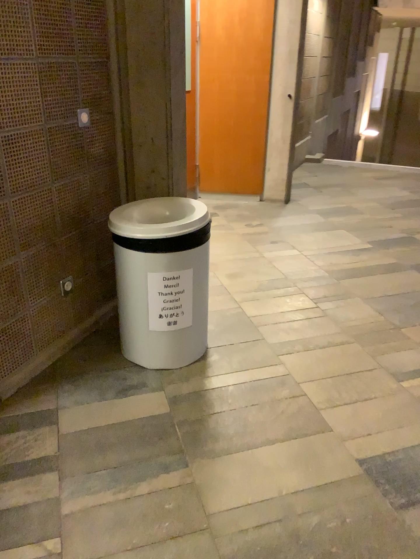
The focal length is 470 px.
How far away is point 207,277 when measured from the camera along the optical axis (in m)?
3.10

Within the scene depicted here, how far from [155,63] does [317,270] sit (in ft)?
5.78

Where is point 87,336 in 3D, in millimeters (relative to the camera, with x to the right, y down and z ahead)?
(-640, 332, 2453)

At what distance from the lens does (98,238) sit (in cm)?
245

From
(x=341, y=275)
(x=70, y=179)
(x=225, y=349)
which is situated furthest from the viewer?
(x=341, y=275)

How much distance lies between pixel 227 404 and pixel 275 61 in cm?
337

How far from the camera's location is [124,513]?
1512 mm

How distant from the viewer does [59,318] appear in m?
2.27

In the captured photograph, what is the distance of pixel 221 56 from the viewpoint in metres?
4.32

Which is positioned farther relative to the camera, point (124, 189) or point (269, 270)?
point (269, 270)

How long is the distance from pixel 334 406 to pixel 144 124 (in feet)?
5.17

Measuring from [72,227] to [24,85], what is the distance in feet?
2.19

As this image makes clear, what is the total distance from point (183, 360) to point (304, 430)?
2.12ft

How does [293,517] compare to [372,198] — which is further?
[372,198]

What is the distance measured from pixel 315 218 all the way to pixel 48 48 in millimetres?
2941

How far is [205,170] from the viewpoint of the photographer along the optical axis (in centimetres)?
477

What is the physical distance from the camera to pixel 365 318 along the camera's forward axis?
265 cm

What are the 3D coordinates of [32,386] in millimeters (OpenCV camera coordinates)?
(-786, 505, 2078)

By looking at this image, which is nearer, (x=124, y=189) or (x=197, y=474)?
(x=197, y=474)

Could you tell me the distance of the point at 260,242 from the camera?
3.74m

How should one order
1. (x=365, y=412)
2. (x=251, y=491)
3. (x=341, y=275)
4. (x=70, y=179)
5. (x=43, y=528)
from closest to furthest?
(x=43, y=528)
(x=251, y=491)
(x=365, y=412)
(x=70, y=179)
(x=341, y=275)

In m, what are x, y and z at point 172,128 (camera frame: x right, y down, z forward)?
(-0.18, -0.73, 2.34)

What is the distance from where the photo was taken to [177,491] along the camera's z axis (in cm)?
159
